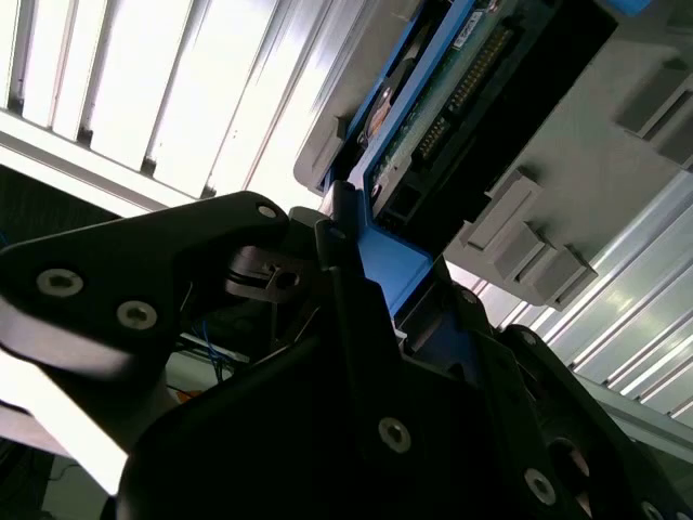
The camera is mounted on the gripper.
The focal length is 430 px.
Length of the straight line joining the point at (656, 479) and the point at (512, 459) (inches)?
1.7 in
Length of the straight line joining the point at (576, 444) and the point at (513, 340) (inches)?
1.1 in
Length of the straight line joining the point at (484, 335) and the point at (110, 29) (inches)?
9.8 in
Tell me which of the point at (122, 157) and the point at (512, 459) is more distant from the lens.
The point at (122, 157)
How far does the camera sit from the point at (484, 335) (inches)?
4.1 in
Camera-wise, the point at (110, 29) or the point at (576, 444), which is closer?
The point at (576, 444)
